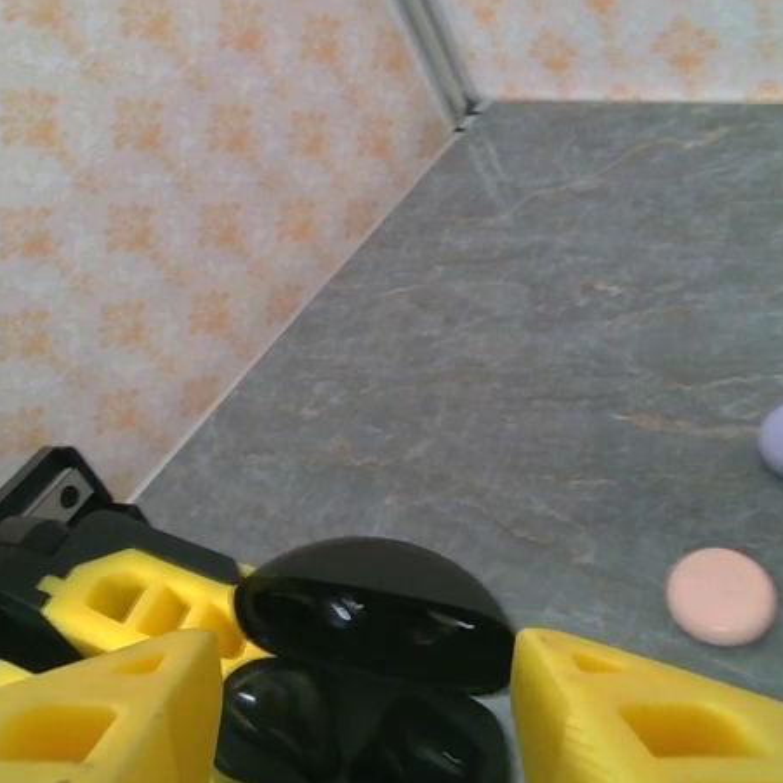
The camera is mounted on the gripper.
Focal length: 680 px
Input: Consider the black earbud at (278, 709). Is the pink disc to its right or its left in the image?
A. right B. left
Output: A.
Input: Taking the rounded black lid as the reference, is the pink disc farther or closer from the camera's point of view?
A. farther B. closer
Output: A.
Input: Which is true of the pink disc compared with the black earbud: it is farther from the camera, or it is closer to the camera?
A. closer B. farther
Output: B.
Input: To end up at the pink disc, should the rounded black lid be nudged left or right?
A. right B. left
Output: A.
